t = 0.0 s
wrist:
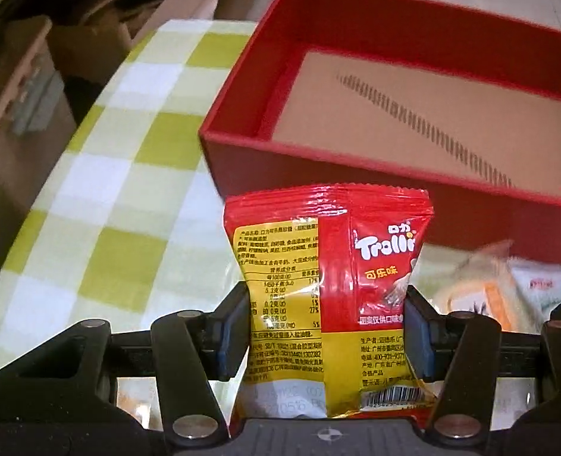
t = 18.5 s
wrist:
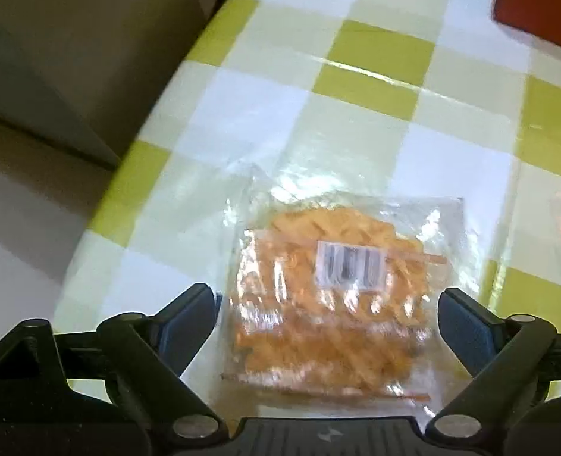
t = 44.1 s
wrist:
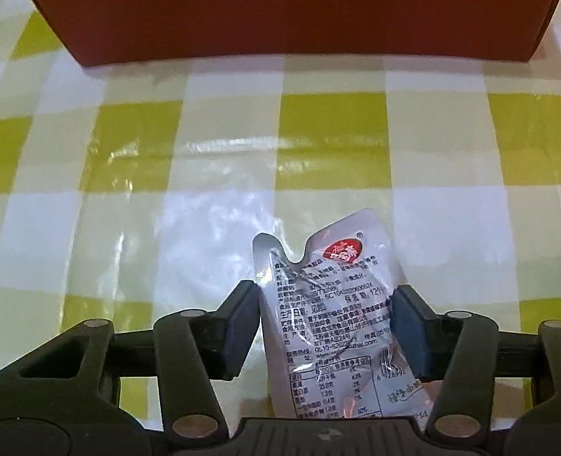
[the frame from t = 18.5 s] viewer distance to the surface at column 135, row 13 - 22 centimeters.
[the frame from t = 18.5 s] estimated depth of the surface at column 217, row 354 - 19 centimeters.
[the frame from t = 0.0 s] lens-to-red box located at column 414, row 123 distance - 33 centimeters.
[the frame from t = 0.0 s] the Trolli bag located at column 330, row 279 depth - 14 centimeters.
